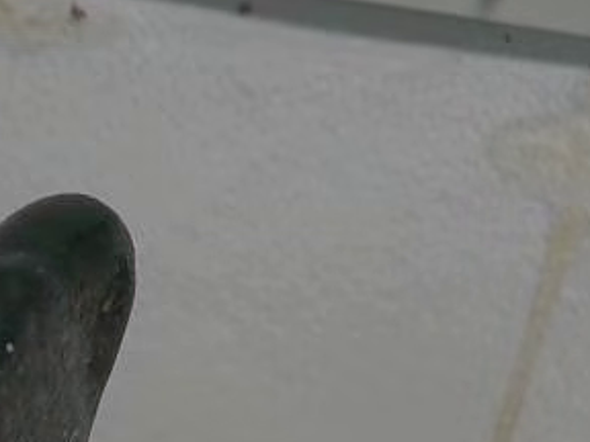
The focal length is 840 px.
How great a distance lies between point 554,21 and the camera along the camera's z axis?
0.816 ft

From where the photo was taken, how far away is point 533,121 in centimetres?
26.8

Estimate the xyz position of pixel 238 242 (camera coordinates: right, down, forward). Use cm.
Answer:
(-2.0, 0.7, 29.8)

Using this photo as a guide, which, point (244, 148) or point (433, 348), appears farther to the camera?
point (433, 348)

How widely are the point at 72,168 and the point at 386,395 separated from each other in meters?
0.147

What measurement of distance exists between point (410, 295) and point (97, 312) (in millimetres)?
224

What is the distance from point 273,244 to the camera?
298mm

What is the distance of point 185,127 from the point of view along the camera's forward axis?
27.7cm

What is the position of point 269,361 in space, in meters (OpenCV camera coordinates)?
(-0.010, 0.053, 0.324)

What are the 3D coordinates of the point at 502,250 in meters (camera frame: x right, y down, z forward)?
(0.074, 0.010, 0.294)

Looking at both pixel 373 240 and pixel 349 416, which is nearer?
pixel 373 240

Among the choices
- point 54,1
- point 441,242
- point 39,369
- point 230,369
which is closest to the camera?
point 39,369

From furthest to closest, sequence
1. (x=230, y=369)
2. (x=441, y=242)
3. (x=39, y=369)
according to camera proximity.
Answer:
(x=230, y=369) > (x=441, y=242) > (x=39, y=369)

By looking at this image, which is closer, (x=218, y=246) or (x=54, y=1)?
(x=54, y=1)

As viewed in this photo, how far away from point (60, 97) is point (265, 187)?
2.90 inches

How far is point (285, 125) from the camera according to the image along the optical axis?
10.81 inches

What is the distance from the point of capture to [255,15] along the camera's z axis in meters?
0.256

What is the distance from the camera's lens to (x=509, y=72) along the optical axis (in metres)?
0.260

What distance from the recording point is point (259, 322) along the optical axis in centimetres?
31.5

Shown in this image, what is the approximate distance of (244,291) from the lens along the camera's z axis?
30.8 centimetres

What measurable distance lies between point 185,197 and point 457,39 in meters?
0.107

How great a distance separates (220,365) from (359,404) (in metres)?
0.057

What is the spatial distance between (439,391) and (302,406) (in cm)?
5.4
